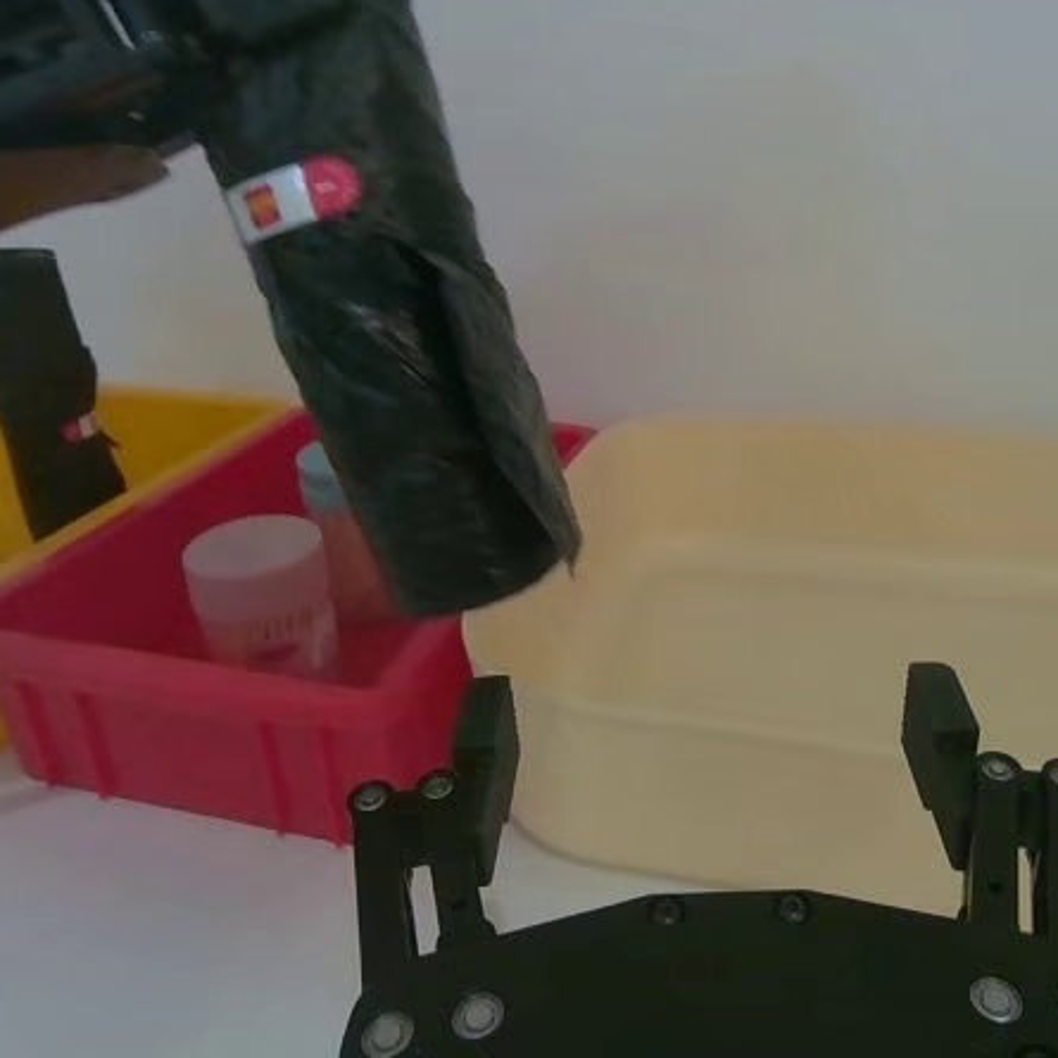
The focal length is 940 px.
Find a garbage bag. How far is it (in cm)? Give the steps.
Location: (324, 141)
Edge pixels: (294, 33), (479, 606)
Span in the image = √((479 - 294)² + (606 - 33)²) = 602 px
Actual span ≈ 10.5 cm
Depth = focal length · actual span / span in the image = 940 · 10.5 / 602 = 16.4 cm
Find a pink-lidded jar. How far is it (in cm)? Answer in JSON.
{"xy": [255, 571], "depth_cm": 33.2}
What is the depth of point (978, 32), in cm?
43.4
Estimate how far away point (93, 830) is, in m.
0.330
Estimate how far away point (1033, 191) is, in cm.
46.0
